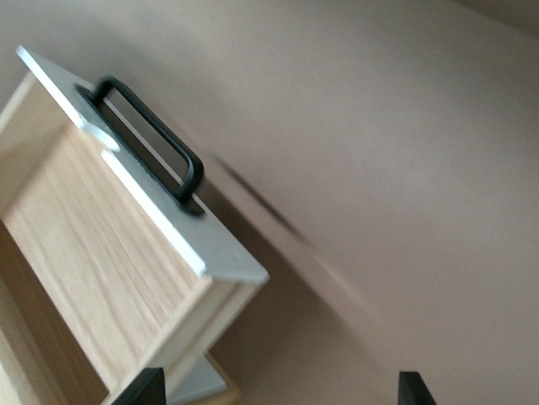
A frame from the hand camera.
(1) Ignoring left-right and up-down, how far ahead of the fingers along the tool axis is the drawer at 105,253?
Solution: around 22.3 cm
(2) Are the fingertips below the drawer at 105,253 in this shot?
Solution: yes
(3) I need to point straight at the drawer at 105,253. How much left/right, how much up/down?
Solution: left by 18.6 cm / up by 1.6 cm
